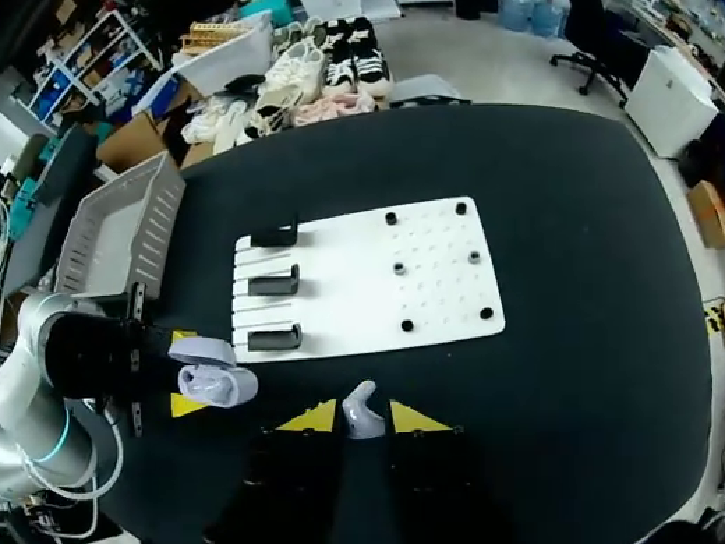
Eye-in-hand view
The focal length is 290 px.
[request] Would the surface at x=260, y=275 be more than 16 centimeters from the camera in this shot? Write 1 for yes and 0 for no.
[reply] 1
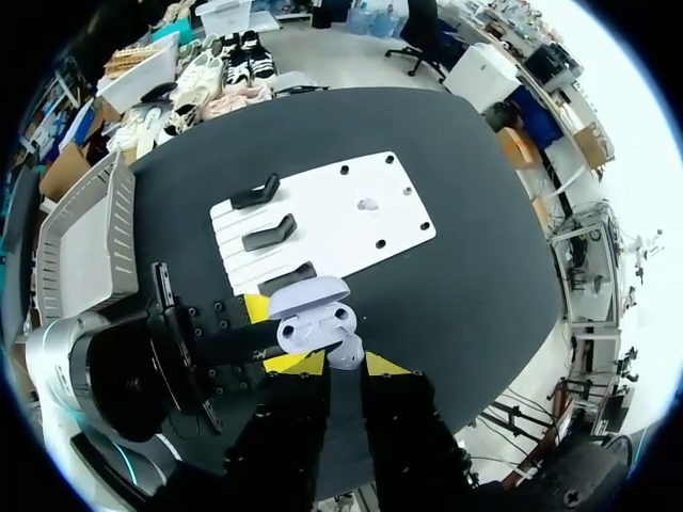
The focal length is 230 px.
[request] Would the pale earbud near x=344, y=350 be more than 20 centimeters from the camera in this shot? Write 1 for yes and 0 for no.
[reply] 0
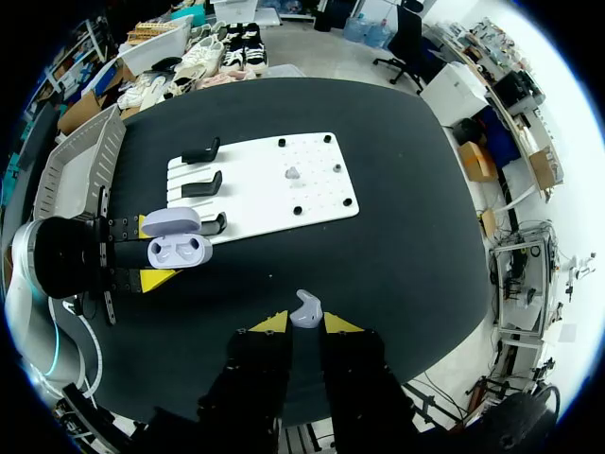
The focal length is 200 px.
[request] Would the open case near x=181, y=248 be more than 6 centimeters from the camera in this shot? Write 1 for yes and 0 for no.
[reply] 1
